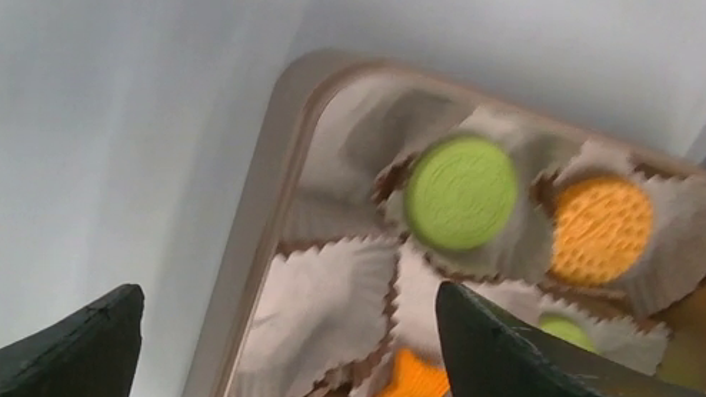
- Which side of the green round cookie at pixel (463, 186) is the orange dotted cookie at pixel (606, 217) on, left or right?
= right
- Which half of the picture (left or right) would you mask so that the green round cookie at pixel (463, 186) stays visible?
= left
- To push the orange dotted cookie at pixel (606, 217) off the nearer of the photo's left and right edges, which side of it do I poke, left or right?
= left
